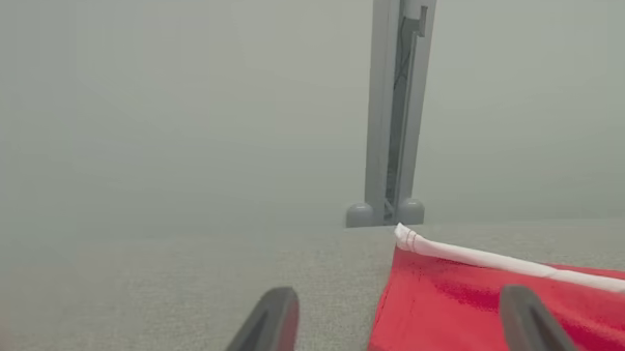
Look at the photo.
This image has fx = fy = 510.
need distance the surface at (x=297, y=224) to the surface at (x=577, y=31)

Approx. 45.9 cm

I need to know: is the surface at (x=435, y=74) over 100 cm from the camera?

Nope

What depth does the camera see the surface at (x=577, y=31) at?

Approx. 64.7 cm

Give me the depth of the surface at (x=381, y=94).

Approx. 68.0 cm

How much is the distance from the surface at (x=435, y=74) to the surface at (x=230, y=201)?

Approx. 32.4 cm

How much distance separates the camera from the surface at (x=230, y=201)?

Approx. 73.1 cm

how far between the surface at (x=291, y=140) and the surface at (x=446, y=113)

Approx. 21.1 cm

